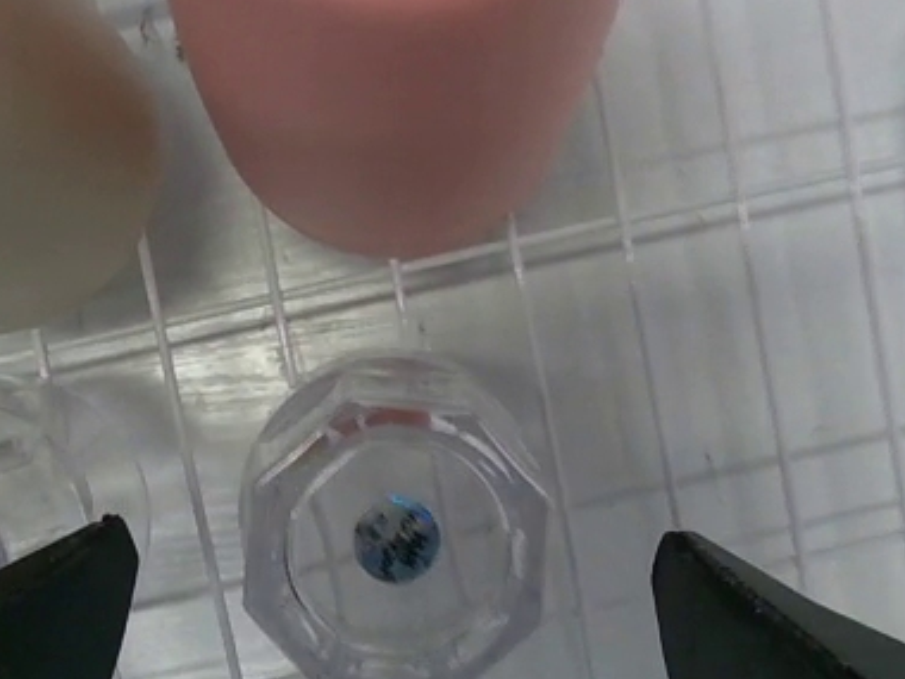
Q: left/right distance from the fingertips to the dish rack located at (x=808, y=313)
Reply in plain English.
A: Something like 10.9 cm to the right.
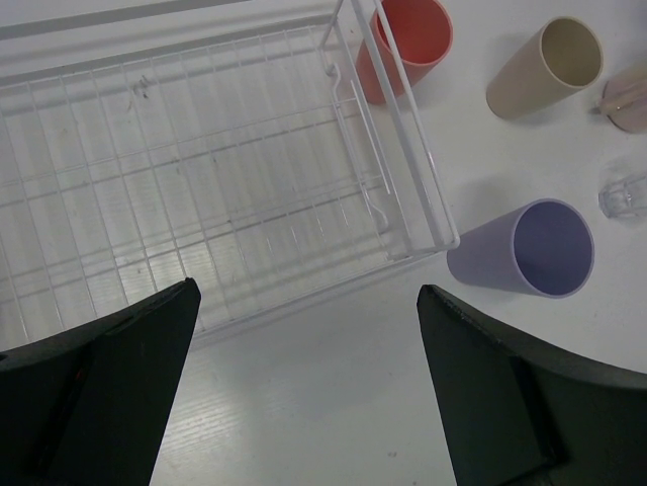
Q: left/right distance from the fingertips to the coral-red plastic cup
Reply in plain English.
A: Something like 10.1 cm to the right.
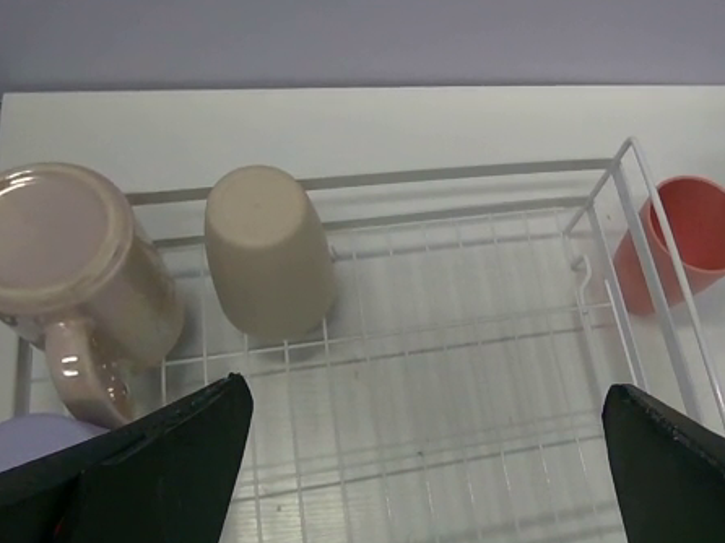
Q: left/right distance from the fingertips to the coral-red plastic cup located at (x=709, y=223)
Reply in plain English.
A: Something like 19.6 cm to the right.
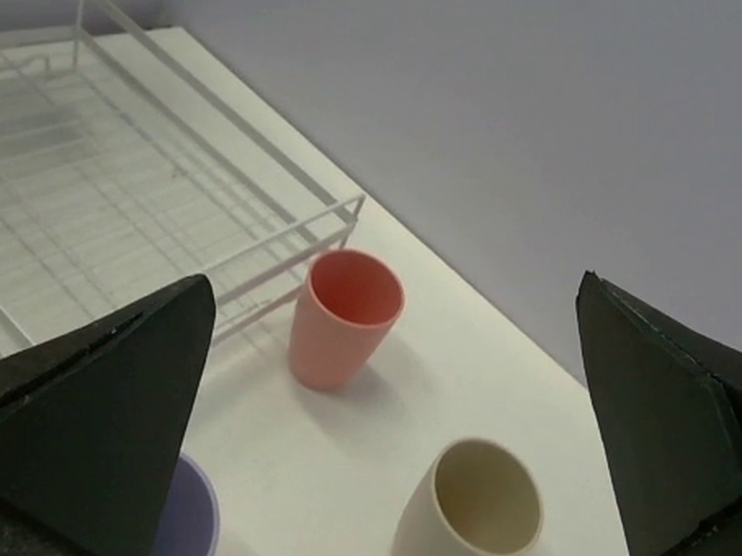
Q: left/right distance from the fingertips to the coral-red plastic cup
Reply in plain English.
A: Something like 4.8 cm to the left.
